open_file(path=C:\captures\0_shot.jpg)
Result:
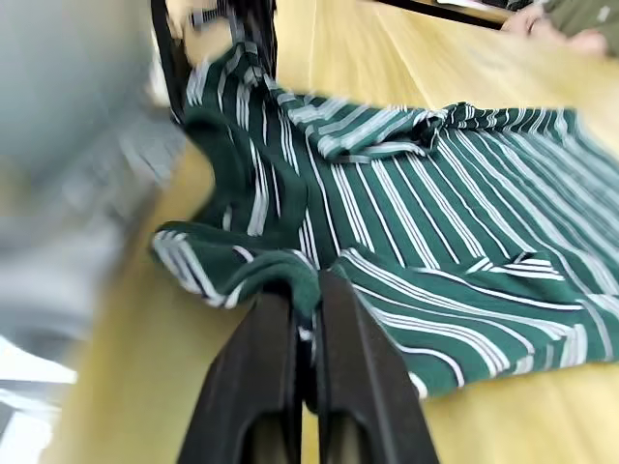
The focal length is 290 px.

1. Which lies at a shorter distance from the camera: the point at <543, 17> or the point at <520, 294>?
point at <520, 294>
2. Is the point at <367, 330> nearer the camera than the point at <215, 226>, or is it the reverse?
point at <367, 330>
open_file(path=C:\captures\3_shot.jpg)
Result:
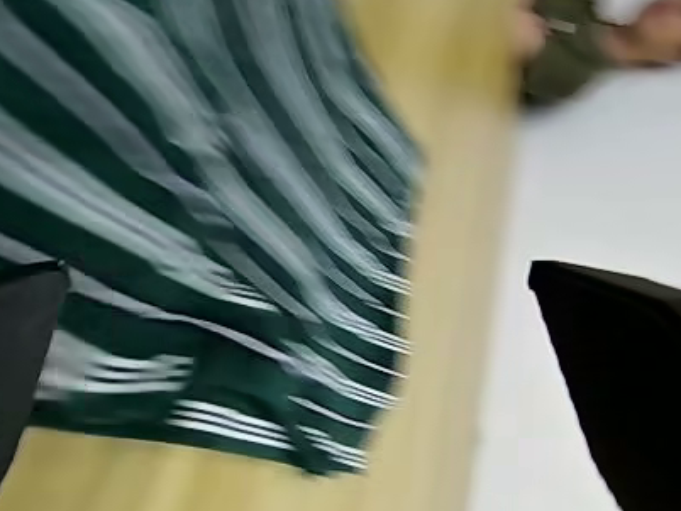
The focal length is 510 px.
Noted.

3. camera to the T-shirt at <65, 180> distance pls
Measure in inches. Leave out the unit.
5.4
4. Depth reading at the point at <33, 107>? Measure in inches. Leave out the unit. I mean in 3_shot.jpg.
5.0
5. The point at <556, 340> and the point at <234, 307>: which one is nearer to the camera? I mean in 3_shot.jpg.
point at <556, 340>
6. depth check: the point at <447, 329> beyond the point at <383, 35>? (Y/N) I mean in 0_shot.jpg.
N
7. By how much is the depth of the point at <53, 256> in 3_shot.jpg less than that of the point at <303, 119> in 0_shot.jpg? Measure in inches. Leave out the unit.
4.7
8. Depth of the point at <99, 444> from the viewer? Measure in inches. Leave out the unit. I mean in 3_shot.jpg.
6.1
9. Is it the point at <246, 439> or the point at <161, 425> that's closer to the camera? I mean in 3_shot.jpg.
point at <161, 425>
